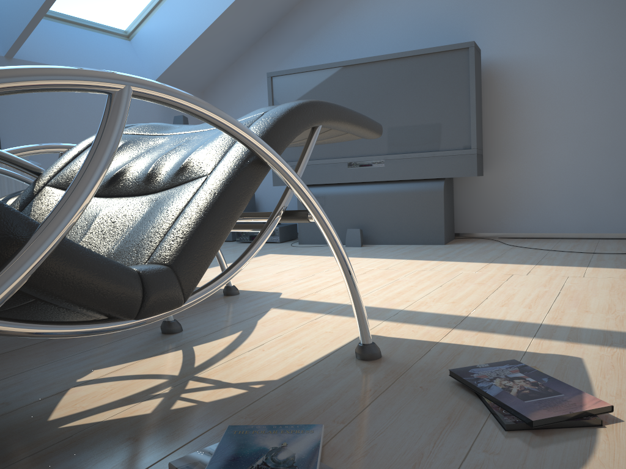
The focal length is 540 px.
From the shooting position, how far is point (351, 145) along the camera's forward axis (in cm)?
430

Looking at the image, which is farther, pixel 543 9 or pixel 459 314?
pixel 543 9

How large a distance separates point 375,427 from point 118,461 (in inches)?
19.5

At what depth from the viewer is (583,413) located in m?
1.06

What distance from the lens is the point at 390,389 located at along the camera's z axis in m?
1.29

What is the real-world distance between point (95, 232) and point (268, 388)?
552 millimetres

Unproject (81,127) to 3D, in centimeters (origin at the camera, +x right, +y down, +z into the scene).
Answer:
(-187, -86, 437)

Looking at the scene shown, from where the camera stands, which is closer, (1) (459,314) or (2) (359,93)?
(1) (459,314)

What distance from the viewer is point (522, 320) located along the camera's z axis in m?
1.84

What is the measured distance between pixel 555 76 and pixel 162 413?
378cm

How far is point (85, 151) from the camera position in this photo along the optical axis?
58.2 inches

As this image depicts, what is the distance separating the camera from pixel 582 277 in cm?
253

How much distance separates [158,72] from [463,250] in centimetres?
319

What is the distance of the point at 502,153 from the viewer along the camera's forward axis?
4188 mm

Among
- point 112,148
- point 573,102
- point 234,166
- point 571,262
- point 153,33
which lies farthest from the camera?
point 153,33

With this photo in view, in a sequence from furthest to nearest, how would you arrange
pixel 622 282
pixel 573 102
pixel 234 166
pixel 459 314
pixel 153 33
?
pixel 153 33, pixel 573 102, pixel 622 282, pixel 459 314, pixel 234 166

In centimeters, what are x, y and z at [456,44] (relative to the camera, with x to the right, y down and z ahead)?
(103, -136, 387)

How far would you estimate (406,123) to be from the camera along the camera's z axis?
13.4 feet

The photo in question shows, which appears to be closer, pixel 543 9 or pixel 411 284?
pixel 411 284

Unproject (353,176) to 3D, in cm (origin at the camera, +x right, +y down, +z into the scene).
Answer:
(32, -46, 431)

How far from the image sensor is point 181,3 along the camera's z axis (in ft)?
15.6

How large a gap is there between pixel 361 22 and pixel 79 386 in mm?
4056

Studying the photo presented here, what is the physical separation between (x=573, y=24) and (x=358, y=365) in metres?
3.48
